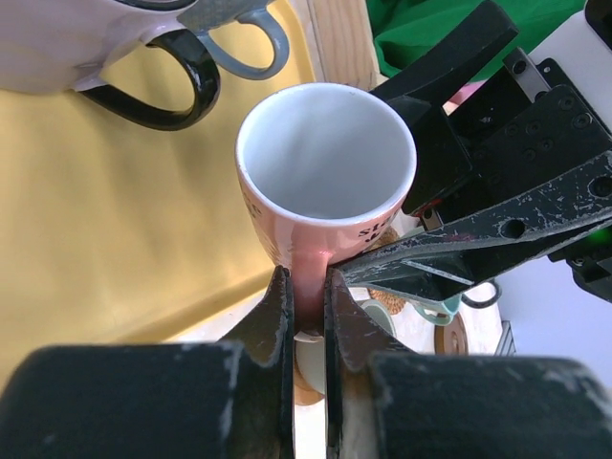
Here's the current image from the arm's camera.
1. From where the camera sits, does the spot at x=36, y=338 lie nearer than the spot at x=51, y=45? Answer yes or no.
No.
